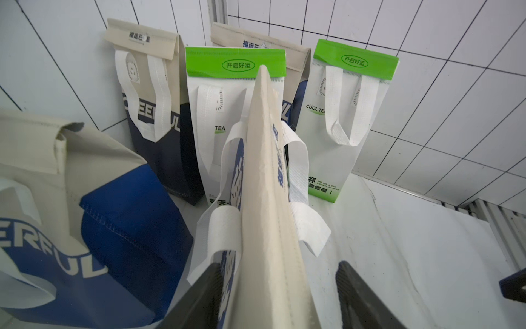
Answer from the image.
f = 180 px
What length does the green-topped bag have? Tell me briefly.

0.261 meters.

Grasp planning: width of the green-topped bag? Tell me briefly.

Something like 0.110 meters.

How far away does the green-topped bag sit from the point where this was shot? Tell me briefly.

Approximately 0.291 meters.

